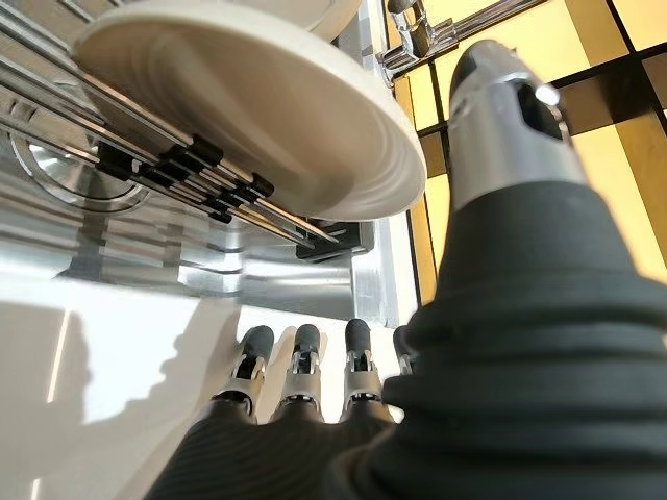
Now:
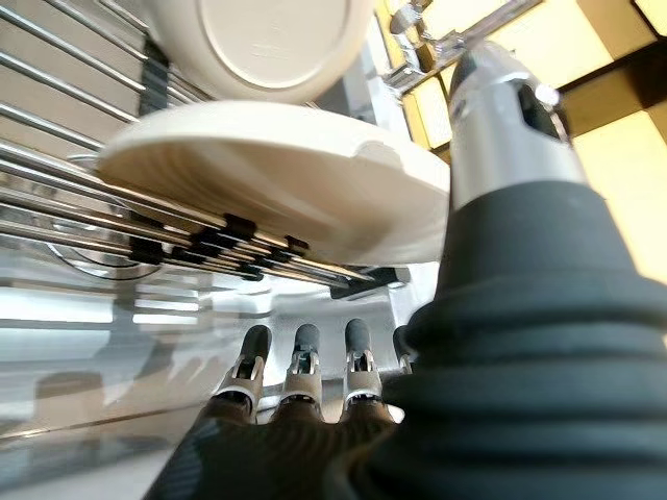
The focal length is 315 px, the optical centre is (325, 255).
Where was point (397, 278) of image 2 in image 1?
[360, 243]
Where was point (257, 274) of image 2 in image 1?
[225, 213]
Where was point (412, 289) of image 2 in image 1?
[374, 255]
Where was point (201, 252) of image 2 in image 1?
[169, 172]
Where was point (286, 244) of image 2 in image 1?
[251, 179]
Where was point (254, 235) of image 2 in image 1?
[221, 163]
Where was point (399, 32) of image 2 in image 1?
[398, 12]
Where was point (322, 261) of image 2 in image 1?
[287, 210]
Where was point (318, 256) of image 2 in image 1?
[283, 203]
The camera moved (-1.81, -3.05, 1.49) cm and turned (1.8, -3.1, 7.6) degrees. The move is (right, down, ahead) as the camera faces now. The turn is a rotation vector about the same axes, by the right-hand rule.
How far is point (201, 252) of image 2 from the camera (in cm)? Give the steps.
In image 1: (169, 172)
Lens distortion: small
With the camera's turn undone = (169, 172) rotated by (-1.8, 3.1, -7.6) degrees = (182, 204)
Parallax in y = 204 − 252 = -48 px
Pixels from centre = 204 − 255 = -51 px
Depth = (focal length × move down − pixels from centre × move ahead) / parallax = (315 × (-3.05) − (-51) × 1.49) / (-48) = (-960.75 − (-75.99)) / (-48) = -884.76 / (-48) = 18.4 cm
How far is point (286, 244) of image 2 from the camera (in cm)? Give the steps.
In image 1: (251, 179)
Lens distortion: small
With the camera's turn undone = (251, 179) rotated by (-1.8, 3.1, -7.6) degrees = (261, 199)
Parallax in y = 199 − 244 = -45 px
Pixels from centre = 199 − 255 = -56 px
Depth = (focal length × move down − pixels from centre × move ahead) / parallax = (315 × (-3.05) − (-56) × 1.49) / (-45) = (-960.75 − (-83.44)) / (-45) = -877.31 / (-45) = 19.5 cm
